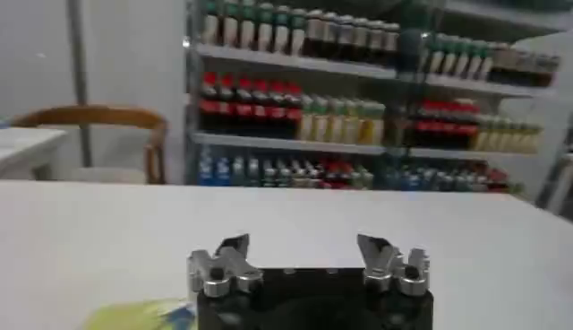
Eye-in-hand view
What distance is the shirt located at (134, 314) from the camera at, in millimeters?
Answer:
About 276mm
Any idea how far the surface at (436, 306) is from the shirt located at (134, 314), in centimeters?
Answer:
About 32.1cm
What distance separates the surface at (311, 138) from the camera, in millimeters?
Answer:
About 1378mm
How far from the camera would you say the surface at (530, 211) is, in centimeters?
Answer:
About 66.4cm
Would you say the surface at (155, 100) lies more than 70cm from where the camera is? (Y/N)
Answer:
Y
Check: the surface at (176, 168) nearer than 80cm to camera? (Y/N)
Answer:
N
